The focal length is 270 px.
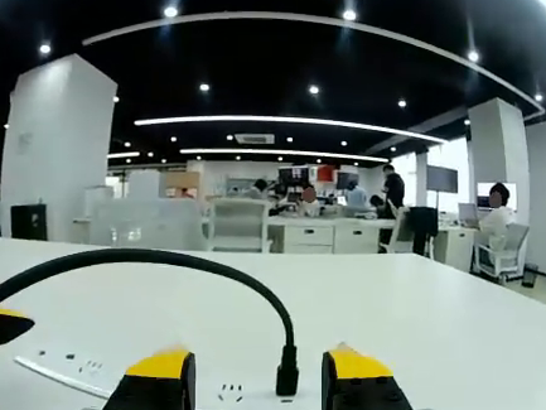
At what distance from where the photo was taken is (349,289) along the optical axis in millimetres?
445

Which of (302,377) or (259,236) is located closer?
(302,377)

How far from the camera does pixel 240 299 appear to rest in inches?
15.19

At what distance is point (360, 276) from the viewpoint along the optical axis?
20.86 inches

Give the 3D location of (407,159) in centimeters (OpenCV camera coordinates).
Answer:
(314.1, -109.0, 560.1)

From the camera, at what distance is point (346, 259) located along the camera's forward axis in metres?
0.707

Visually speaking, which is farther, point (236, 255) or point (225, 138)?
point (225, 138)

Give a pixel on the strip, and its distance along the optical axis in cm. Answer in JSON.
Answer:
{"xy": [102, 367], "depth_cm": 16.8}

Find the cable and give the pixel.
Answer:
[139,257]

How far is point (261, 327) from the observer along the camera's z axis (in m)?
0.296

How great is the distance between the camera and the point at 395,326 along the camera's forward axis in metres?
0.290

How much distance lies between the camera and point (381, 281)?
48.5cm

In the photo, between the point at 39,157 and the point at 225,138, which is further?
the point at 225,138

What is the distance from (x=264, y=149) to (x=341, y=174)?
1.549m

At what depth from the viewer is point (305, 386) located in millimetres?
181

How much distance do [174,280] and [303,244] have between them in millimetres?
1685

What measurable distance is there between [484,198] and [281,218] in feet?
9.145

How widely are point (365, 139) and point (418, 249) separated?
3854mm

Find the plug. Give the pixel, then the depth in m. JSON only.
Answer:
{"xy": [286, 375], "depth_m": 0.163}

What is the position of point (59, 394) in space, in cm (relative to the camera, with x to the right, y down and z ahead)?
(-16.4, 14.4, 11.5)
